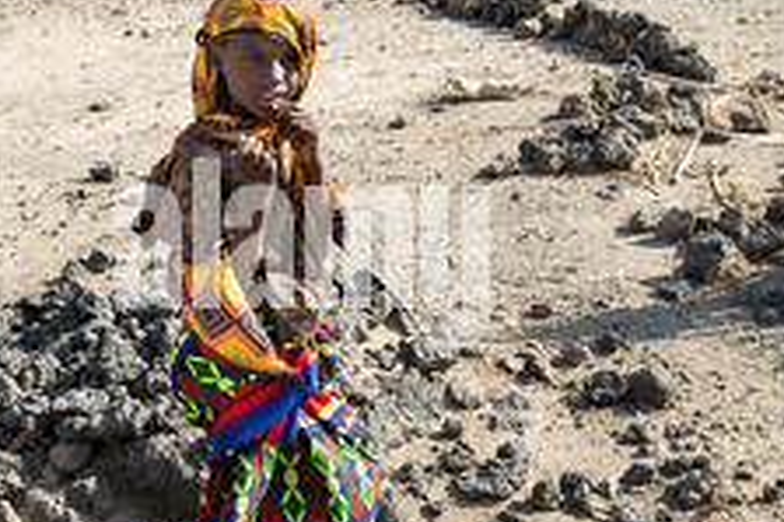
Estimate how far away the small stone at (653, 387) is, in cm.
402.0
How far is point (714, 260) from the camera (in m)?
4.898
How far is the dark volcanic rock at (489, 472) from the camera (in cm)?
363.3
